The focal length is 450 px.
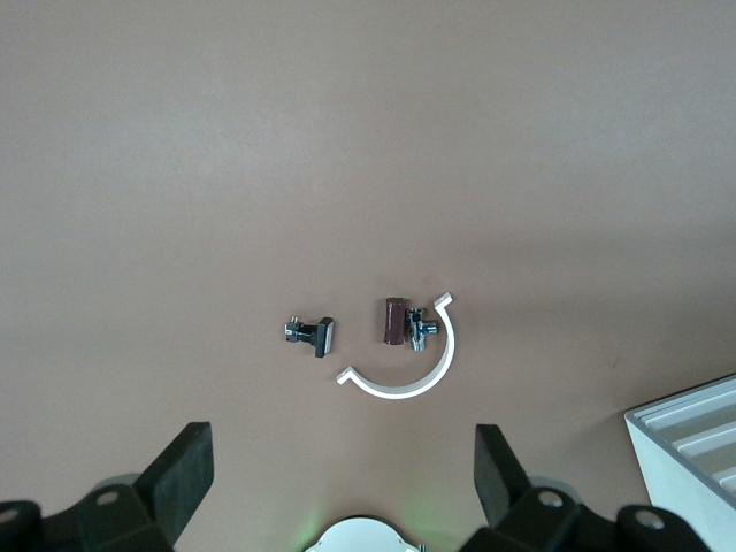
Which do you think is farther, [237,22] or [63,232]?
[63,232]

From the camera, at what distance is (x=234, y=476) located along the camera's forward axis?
679 mm

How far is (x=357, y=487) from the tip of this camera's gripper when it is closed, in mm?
578

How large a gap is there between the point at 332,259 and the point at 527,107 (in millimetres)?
321

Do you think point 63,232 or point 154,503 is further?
point 63,232

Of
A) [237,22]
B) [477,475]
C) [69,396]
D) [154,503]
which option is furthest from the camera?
[69,396]

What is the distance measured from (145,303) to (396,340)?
13.96 inches

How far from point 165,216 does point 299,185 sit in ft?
0.614

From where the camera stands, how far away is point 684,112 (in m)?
0.571

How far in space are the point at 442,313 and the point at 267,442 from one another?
12.88 inches

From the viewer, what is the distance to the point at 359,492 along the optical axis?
2.248 ft

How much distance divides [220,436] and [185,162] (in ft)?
1.304

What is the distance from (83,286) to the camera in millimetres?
617

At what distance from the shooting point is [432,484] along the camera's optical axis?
0.683 meters

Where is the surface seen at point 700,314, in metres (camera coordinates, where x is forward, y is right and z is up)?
(0.629, 0.469, -0.048)

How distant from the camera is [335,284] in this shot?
61.7 centimetres

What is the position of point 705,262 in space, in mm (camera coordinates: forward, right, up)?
(613, 463, 25)

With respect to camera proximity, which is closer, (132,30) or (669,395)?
(132,30)

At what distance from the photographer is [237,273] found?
61.4 cm

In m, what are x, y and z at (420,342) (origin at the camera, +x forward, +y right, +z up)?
(0.616, 0.067, -0.084)

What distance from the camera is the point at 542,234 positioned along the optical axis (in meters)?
0.603

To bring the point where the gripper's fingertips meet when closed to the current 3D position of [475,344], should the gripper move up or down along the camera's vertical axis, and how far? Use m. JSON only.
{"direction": "down", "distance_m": 0.028}

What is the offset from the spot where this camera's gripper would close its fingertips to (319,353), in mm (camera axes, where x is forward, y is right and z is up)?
(443, -61, -37)

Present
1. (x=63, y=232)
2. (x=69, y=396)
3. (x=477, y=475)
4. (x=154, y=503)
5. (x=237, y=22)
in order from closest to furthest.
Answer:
(x=154, y=503)
(x=477, y=475)
(x=237, y=22)
(x=63, y=232)
(x=69, y=396)

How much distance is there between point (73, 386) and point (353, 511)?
46.0cm

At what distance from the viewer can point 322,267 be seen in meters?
0.612

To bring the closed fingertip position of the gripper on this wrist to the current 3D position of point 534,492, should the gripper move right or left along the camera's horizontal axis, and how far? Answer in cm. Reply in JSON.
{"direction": "right", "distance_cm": 5.1}
